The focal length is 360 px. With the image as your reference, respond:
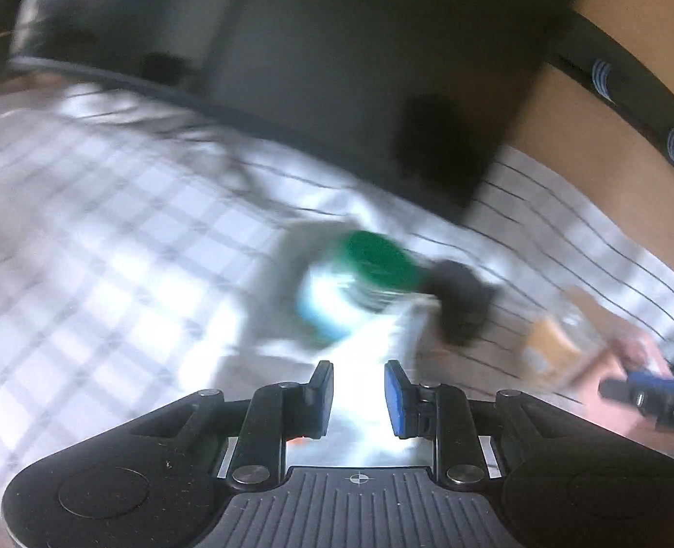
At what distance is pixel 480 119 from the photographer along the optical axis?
0.30 metres

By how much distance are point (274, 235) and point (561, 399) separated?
13.86 inches

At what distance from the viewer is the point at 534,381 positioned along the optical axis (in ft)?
1.08

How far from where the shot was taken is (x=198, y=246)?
0.27m

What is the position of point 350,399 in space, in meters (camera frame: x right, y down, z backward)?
(0.008, 0.085, -0.239)

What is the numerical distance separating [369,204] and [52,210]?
0.34 metres

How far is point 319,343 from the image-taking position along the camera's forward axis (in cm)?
27.8

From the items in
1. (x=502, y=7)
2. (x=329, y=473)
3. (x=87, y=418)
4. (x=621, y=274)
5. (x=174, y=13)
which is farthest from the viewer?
(x=621, y=274)

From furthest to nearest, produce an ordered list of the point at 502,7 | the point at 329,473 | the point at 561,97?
the point at 561,97
the point at 502,7
the point at 329,473

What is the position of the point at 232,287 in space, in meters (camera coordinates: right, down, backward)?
(-0.074, 0.009, -0.252)

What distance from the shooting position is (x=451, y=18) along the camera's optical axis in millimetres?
255

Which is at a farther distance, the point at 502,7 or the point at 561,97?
the point at 561,97

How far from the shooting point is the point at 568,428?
6.7 centimetres

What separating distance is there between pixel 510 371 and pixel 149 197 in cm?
39.1

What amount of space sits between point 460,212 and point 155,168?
298 millimetres

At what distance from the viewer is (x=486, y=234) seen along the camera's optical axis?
1.391ft

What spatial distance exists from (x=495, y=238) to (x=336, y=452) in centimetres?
32.6

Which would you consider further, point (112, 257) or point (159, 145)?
point (159, 145)

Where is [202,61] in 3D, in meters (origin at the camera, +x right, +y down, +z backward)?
(-0.146, -0.225, -0.322)

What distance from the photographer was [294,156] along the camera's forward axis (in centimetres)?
42.9

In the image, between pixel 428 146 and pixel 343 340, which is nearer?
pixel 343 340

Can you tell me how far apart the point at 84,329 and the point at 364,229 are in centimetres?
30.8

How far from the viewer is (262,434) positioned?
0.241ft
